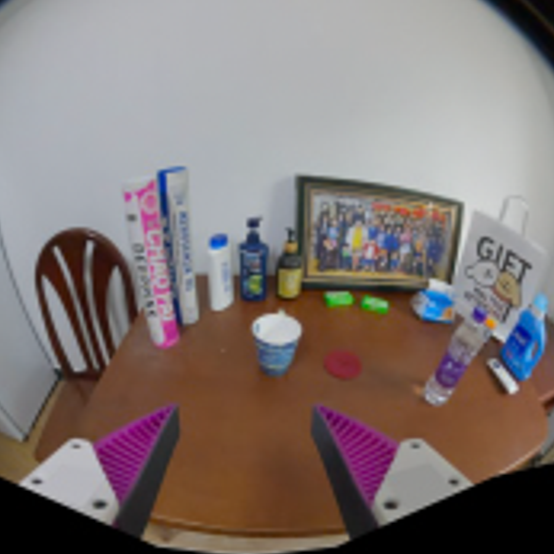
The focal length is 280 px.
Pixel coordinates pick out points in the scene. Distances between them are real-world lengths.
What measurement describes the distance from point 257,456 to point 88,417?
33.9 centimetres

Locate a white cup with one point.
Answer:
[277, 341]

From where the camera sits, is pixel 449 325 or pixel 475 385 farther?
pixel 449 325

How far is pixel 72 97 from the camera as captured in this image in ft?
1.920

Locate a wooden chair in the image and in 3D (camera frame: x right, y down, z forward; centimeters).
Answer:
(84,293), at (-63.4, 4.0, 77.1)

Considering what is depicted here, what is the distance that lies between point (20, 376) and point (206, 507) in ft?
4.159

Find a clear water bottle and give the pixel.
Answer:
(453, 366)

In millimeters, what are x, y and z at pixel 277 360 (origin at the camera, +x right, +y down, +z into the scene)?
(2, 159, 521)

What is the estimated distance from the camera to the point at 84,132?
663 mm

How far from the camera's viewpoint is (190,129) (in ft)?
2.367

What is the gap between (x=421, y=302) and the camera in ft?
2.542

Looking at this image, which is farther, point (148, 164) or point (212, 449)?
point (148, 164)

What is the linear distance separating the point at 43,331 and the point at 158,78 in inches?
48.76

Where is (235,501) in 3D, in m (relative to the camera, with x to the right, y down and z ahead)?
(-0.054, 0.335, 0.317)

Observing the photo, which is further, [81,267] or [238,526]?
[81,267]

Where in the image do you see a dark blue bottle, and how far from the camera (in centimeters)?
(251,257), 73.4 centimeters

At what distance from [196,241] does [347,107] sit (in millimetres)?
651

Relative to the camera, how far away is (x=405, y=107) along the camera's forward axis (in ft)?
2.333

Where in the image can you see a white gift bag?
(507, 277)

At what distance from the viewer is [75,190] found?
75.1cm

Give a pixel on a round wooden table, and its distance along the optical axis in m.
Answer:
(225, 411), 0.470 m

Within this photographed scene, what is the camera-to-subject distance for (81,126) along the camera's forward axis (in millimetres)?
649

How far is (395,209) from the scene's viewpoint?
2.699 feet
